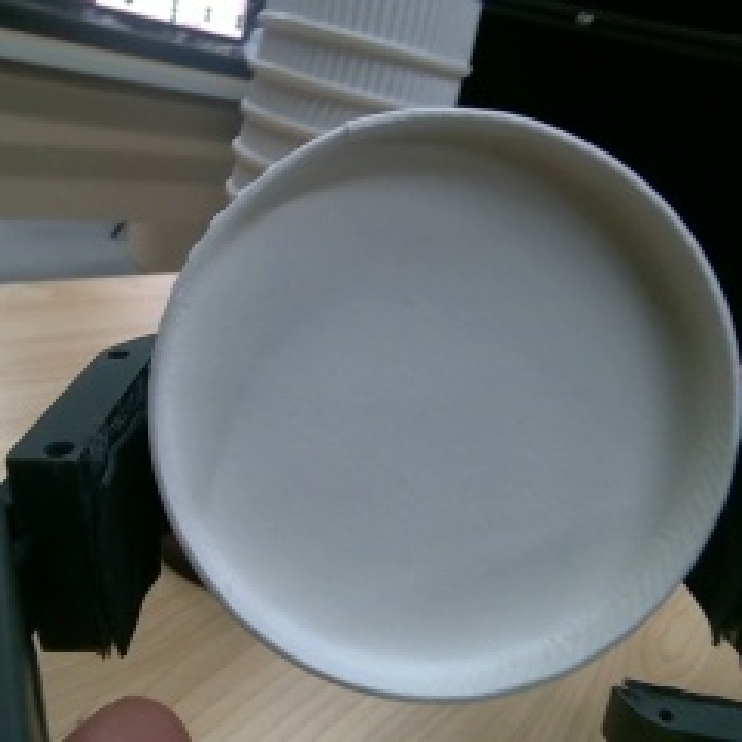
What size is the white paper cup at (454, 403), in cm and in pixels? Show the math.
Real size ≈ 6.8 cm
Endpoints: (149, 403), (737, 403)
Size in pixels = 737 − 149 = 588 px
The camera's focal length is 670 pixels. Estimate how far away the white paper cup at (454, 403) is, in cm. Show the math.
Distance = focal length × real size ÷ size in pixels = 670 × 6.8 ÷ 588 = 7.7 cm
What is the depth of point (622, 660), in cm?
31.8
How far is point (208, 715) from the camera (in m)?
0.24
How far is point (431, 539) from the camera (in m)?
0.08
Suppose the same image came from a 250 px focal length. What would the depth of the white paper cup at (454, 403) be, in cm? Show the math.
Distance = focal length × real size ÷ size in pixels = 250 × 6.8 ÷ 588 = 2.9 cm
